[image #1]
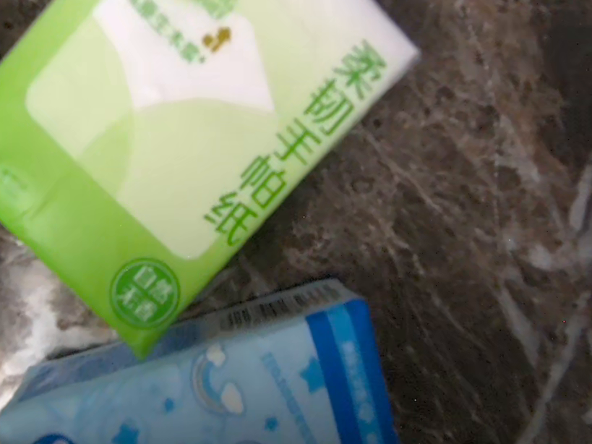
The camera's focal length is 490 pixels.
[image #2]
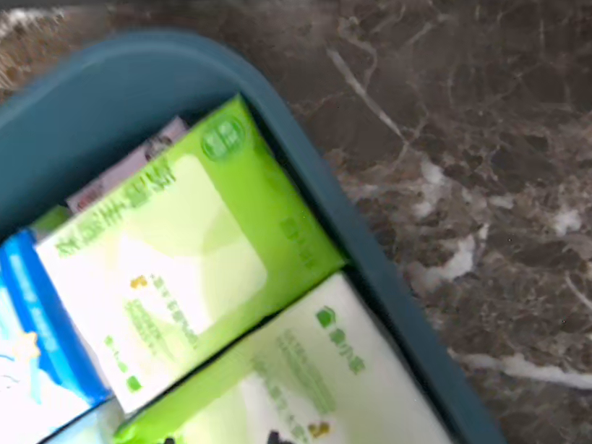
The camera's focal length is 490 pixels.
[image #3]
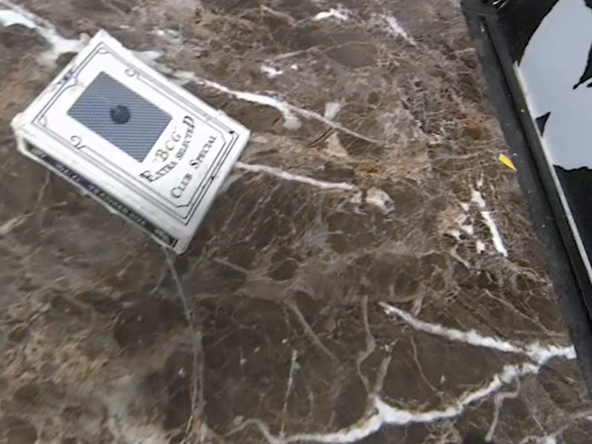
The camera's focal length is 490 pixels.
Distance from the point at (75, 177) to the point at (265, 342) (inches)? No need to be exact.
The Euclidean distance from the point at (265, 342) to the point at (75, 177) measures 4 inches.
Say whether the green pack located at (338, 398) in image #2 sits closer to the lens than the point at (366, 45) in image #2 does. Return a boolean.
True
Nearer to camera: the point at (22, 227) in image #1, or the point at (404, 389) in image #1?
Looking at the point at (22, 227) in image #1 and the point at (404, 389) in image #1, what sits nearer the lens is the point at (22, 227) in image #1.
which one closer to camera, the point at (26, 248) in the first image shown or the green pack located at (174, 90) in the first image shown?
Of the point at (26, 248) in the first image shown and the green pack located at (174, 90) in the first image shown, the camera is closer to the green pack located at (174, 90) in the first image shown.
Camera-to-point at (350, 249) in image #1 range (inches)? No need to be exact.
Seen from the camera, the point at (350, 249) in image #1 lies at a depth of 5 inches.
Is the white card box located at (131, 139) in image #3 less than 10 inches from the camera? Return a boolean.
True
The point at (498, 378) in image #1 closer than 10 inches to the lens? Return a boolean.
True
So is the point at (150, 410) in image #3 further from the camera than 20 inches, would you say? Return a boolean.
False
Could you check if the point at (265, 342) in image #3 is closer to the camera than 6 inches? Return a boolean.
False
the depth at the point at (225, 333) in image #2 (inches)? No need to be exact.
The z-distance from the camera to the point at (225, 333) in image #2 is 5 inches.
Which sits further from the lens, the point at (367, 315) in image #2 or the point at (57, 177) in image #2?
Between the point at (57, 177) in image #2 and the point at (367, 315) in image #2, the object deeper in the scene is the point at (57, 177) in image #2.
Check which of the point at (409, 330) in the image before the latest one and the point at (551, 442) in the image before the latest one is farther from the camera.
Between the point at (409, 330) in the image before the latest one and the point at (551, 442) in the image before the latest one, the more distant from the lens is the point at (551, 442) in the image before the latest one.
